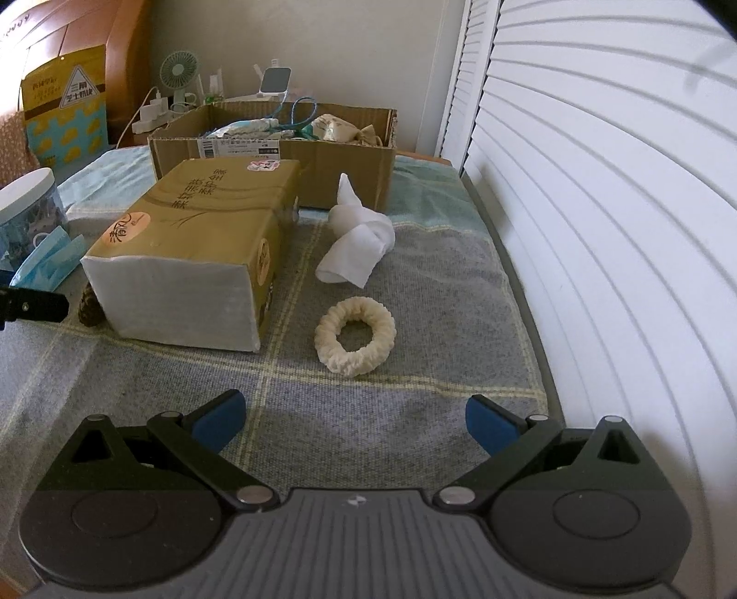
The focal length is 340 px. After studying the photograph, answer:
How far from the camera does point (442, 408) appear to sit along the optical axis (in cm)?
16.1

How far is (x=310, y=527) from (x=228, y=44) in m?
1.103

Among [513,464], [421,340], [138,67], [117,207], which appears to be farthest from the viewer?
[138,67]

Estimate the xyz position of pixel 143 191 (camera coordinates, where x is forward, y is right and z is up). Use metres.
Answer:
(0.309, -0.234, 0.138)

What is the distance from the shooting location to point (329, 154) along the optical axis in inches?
9.78

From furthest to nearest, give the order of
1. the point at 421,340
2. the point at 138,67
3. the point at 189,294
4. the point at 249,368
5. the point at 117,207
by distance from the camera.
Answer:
the point at 138,67
the point at 117,207
the point at 421,340
the point at 249,368
the point at 189,294

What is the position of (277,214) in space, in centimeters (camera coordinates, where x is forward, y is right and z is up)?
(18.0, -4.3, 5.5)

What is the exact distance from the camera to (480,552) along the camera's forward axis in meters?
0.040

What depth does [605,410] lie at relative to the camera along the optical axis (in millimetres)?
135

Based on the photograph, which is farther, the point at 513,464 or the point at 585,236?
the point at 585,236

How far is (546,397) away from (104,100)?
108.1cm

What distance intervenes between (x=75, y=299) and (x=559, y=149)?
1.219 ft

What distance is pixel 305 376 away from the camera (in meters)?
0.169

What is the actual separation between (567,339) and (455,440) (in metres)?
0.100

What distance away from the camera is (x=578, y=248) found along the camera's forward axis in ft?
0.589

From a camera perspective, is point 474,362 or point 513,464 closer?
point 513,464

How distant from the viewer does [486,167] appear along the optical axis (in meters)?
0.364

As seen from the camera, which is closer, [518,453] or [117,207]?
[518,453]

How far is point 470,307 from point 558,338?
0.062 m

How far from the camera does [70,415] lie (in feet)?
0.423

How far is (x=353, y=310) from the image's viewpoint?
188mm

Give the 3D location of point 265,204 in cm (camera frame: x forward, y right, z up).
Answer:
(17.1, -4.8, 5.9)

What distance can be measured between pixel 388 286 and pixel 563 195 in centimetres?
14.1
